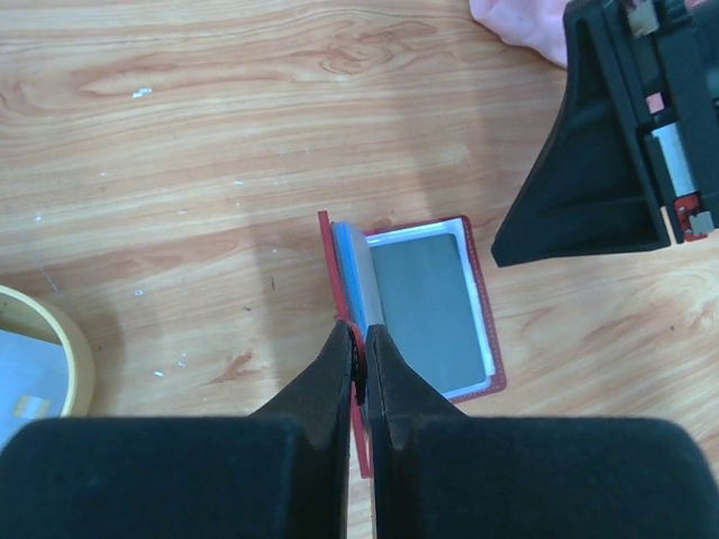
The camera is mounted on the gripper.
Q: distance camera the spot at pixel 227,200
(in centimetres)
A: 25 centimetres.
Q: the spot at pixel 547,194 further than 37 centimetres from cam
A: No.
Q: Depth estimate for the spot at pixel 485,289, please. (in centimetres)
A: 29 centimetres from the camera.
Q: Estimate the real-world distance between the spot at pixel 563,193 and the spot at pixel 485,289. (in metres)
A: roughly 0.09 metres
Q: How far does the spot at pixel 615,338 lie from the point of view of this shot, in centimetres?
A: About 31 centimetres.
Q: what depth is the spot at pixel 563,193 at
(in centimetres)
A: About 21 centimetres.
